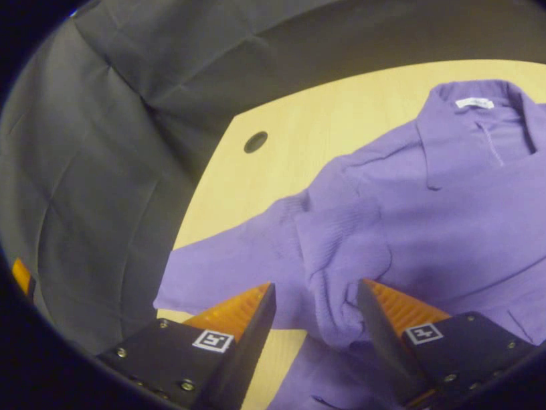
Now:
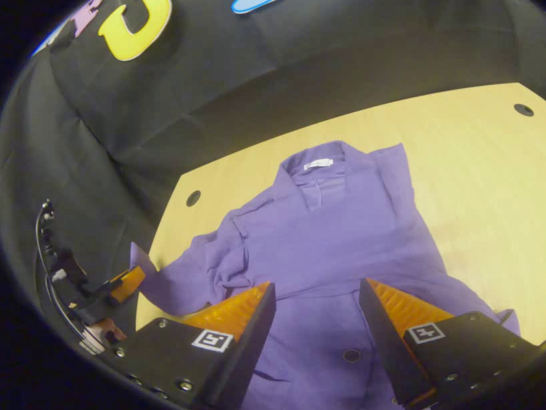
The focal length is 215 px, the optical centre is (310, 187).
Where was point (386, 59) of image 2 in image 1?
[511, 14]
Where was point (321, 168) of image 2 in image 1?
[480, 109]
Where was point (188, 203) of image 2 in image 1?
[247, 149]
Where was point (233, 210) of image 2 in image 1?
[339, 156]
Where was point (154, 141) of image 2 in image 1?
[203, 73]
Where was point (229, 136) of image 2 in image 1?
[315, 64]
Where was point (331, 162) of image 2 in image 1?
[491, 105]
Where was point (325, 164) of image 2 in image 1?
[485, 105]
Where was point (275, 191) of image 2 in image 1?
[424, 130]
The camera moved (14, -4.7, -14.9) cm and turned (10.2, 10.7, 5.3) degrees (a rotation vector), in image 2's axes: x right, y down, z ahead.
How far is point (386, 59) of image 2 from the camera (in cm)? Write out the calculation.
Same point in image 1: (511, 14)
Lens distortion: too large to triangulate
Depth by eye ≈ 37.0 cm
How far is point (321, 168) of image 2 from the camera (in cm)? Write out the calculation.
Same point in image 1: (480, 109)
Lens distortion: too large to triangulate
Depth by eye ≈ 38.9 cm
